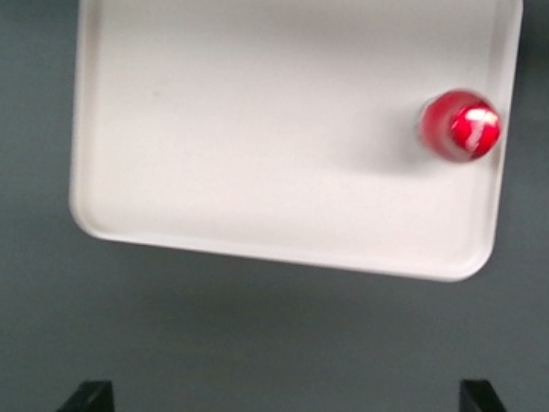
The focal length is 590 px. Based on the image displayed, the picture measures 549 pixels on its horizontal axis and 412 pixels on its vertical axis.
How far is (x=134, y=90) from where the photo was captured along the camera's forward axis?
0.523 metres

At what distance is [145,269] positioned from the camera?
54.6 cm

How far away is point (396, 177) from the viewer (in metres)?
0.495

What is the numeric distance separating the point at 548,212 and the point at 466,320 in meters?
0.116

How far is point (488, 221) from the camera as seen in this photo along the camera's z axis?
486 mm

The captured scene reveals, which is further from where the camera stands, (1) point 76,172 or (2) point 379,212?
(1) point 76,172

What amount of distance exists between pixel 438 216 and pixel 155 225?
0.251 m

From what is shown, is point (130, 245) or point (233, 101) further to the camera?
point (130, 245)

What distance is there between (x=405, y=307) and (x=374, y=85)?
0.639 feet

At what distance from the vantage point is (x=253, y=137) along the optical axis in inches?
20.12

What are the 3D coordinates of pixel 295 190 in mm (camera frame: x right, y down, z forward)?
(19, -13, 512)

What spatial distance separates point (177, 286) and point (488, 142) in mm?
305

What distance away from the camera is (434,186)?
49.1 cm

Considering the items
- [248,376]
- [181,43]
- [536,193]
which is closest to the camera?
[536,193]

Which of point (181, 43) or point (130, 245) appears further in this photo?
point (130, 245)

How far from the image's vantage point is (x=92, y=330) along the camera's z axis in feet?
1.850

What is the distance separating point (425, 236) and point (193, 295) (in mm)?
214

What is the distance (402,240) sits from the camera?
0.502 meters

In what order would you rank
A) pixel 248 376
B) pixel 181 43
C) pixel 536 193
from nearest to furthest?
pixel 536 193
pixel 181 43
pixel 248 376

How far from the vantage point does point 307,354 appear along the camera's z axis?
1.745 feet

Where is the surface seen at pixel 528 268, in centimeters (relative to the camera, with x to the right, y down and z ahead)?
(21.8, 5.4, 48.8)

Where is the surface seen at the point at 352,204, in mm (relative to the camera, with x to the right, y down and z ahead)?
(68, -1, 505)

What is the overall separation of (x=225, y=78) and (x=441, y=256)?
0.242 metres
